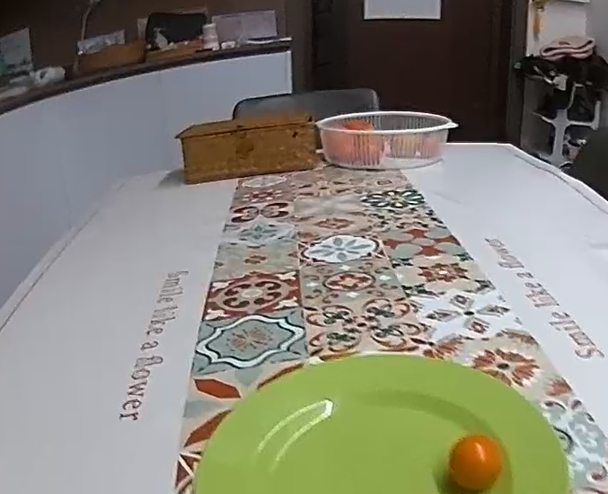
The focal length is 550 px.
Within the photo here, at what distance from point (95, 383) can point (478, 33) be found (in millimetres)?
2310

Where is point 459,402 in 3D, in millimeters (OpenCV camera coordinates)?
(102, 102, 343)

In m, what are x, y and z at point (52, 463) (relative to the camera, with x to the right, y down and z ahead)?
(-0.193, 0.142, 0.356)

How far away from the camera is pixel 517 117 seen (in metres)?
2.254

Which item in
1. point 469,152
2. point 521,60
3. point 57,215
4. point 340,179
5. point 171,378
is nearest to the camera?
point 171,378

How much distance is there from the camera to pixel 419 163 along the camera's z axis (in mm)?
1001

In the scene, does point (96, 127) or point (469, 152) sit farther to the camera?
point (96, 127)

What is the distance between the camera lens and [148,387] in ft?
1.405

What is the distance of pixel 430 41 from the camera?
2293 mm

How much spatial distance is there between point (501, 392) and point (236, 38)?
6.468 feet

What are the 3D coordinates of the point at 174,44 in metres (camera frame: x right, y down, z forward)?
(-0.509, -0.778, 1.961)

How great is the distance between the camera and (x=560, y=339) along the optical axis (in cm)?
42.7

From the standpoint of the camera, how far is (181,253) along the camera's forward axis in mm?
698

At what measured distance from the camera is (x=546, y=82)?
2.012 m

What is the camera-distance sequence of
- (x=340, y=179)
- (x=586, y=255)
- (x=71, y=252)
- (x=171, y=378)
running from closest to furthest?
(x=171, y=378)
(x=586, y=255)
(x=71, y=252)
(x=340, y=179)

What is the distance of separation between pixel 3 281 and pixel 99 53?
0.973m

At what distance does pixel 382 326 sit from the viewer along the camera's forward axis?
0.472 meters

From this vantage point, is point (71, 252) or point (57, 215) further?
point (57, 215)

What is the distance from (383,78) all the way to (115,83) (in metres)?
1.118

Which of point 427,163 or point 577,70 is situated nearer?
point 427,163

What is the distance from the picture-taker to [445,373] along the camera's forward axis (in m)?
0.366

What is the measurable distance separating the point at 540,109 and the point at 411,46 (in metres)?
0.612

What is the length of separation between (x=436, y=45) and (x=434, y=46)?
0.012 meters
